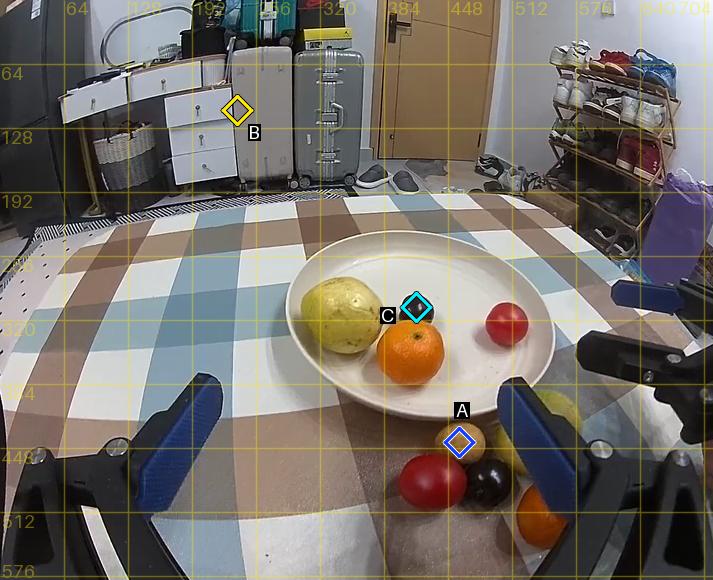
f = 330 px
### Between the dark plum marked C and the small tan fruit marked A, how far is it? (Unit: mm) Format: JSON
{"value_mm": 103}

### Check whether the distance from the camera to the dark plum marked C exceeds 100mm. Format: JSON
{"value": true}

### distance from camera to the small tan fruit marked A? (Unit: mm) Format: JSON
{"value_mm": 149}

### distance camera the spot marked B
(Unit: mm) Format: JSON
{"value_mm": 1358}

